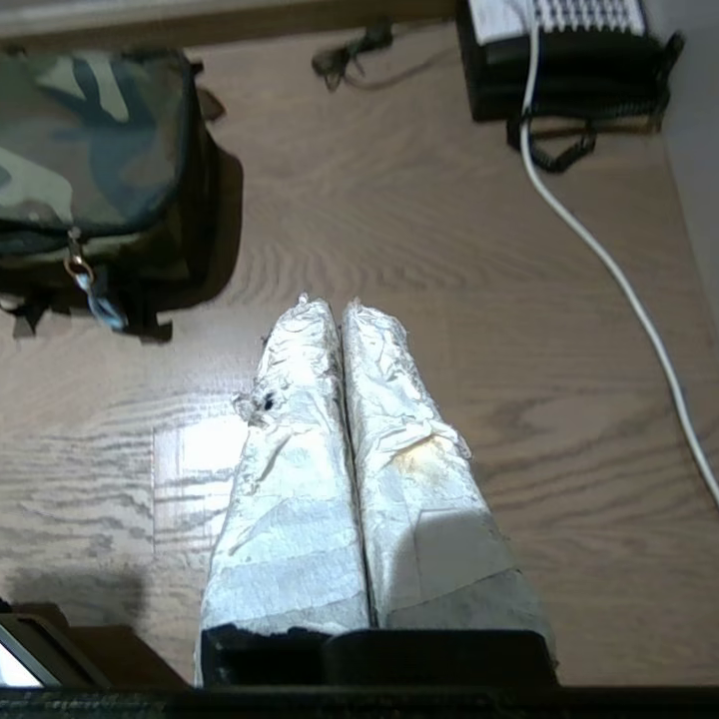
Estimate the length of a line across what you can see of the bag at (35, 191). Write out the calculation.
Actual size: about 28.8 cm
Endpoints: (28, 326), (43, 54)
Apparent size = sqrt((43 - 28)^2 + (326 - 54)^2) = 272 px
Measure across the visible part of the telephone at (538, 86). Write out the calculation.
Actual size: about 21.6 cm
Endpoints: (467, 86), (667, 86)
Apparent size = 667 - 467 = 200 px
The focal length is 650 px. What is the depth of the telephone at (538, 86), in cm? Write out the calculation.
Depth = focal length * actual size / apparent size = 650 * 21.6 / 200 = 70.2 cm
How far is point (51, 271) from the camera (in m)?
0.64
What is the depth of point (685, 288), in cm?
68.5
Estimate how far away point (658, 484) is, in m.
0.63
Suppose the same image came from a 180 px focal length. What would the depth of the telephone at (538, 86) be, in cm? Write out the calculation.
Depth = focal length * actual size / apparent size = 180 * 21.6 / 200 = 19.4 cm
